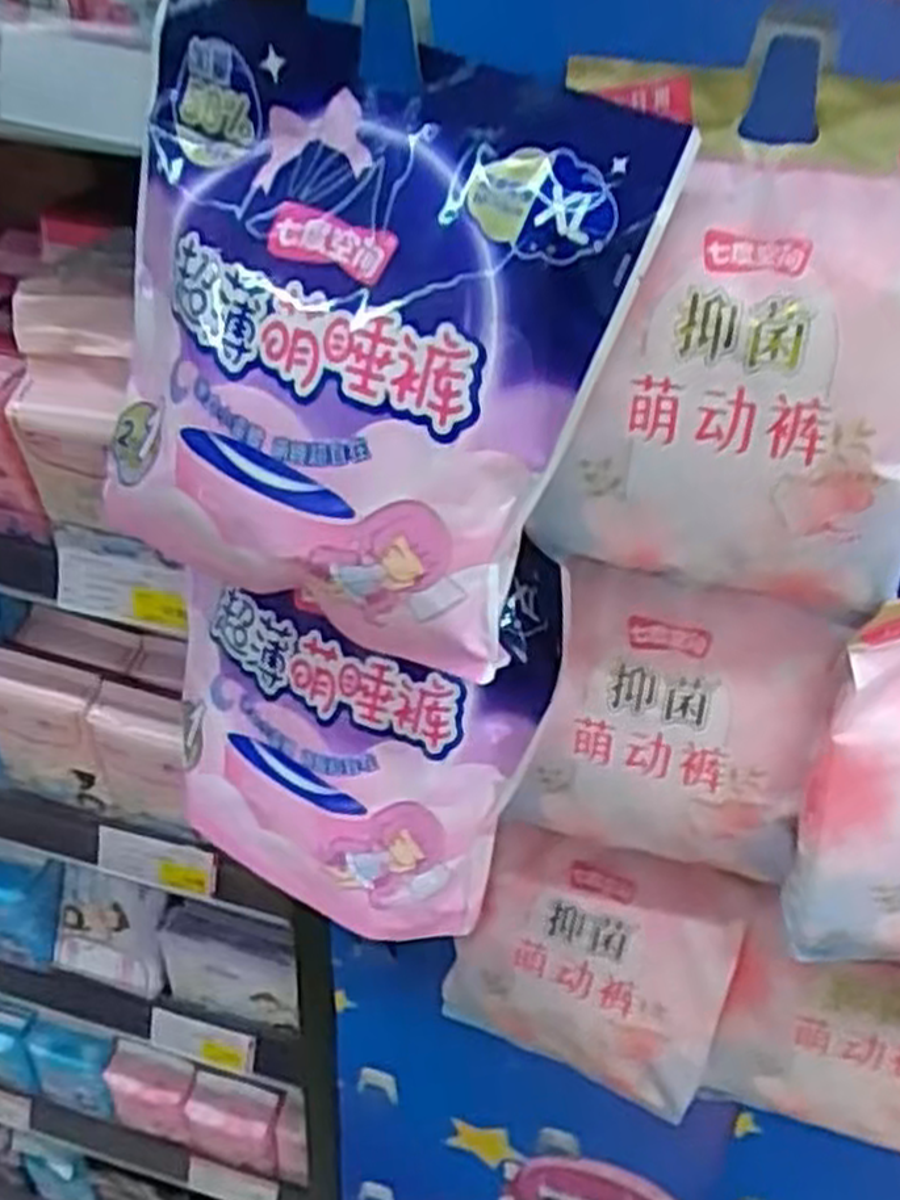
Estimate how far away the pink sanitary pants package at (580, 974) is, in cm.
59.1
